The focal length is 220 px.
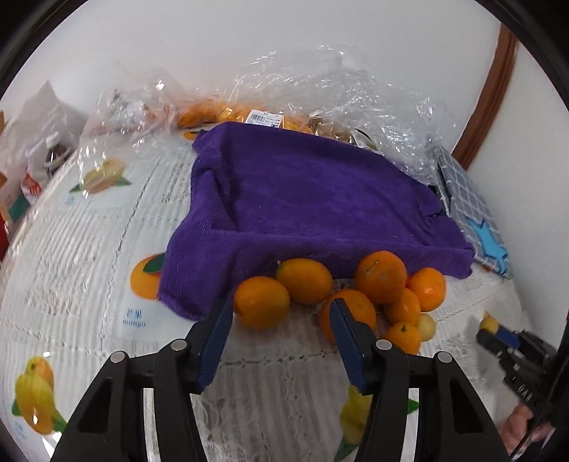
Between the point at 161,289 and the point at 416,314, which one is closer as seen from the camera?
the point at 161,289

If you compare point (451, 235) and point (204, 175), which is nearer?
point (204, 175)

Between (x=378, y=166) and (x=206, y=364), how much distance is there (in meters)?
0.362

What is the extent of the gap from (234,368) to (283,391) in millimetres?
33

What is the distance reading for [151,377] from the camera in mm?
58

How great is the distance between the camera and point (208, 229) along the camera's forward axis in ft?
0.435

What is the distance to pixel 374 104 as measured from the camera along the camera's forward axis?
31.9 centimetres

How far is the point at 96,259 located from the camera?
0.425ft

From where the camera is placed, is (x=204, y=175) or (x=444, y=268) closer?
(x=204, y=175)

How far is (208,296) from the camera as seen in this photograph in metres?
0.127

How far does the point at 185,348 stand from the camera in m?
0.071

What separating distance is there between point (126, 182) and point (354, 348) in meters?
0.256

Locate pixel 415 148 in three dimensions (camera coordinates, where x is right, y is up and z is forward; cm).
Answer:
(25.4, 18.7, 32.8)

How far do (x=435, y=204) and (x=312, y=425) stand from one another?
0.339 meters

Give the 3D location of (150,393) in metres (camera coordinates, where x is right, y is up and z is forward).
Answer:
(-0.077, -0.086, 0.090)

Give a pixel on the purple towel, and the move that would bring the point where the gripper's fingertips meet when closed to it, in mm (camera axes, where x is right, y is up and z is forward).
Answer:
(305, 199), offset (27, 86, 102)

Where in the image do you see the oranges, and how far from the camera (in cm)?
(381, 276), 14.7 cm

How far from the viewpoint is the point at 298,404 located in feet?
0.358

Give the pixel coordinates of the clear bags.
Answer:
(341, 89)

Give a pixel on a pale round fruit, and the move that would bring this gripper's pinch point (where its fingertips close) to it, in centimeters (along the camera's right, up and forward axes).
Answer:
(426,326), offset (12.3, -3.2, 1.6)

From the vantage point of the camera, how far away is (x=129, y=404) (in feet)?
0.142
